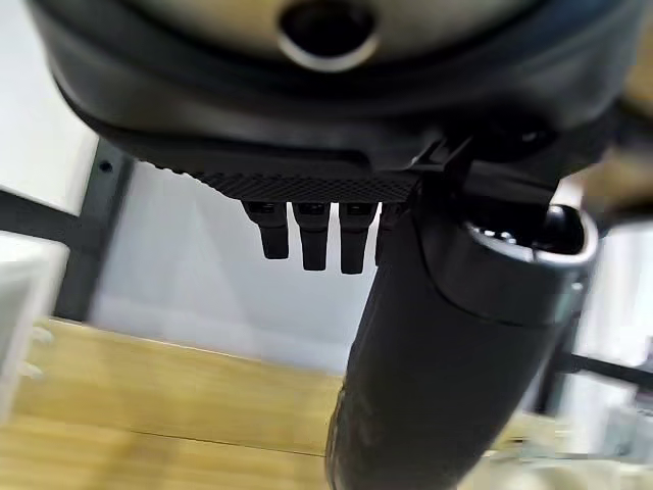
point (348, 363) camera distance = 8.5 cm
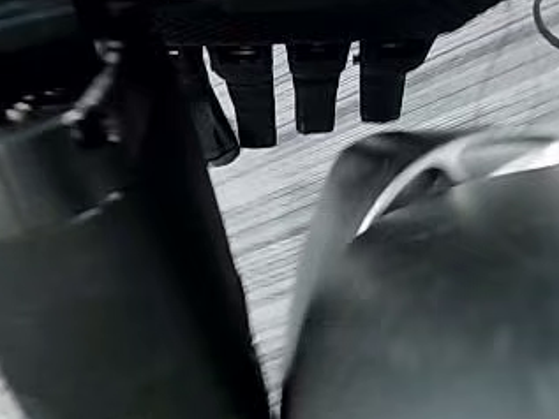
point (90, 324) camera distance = 6.3 cm
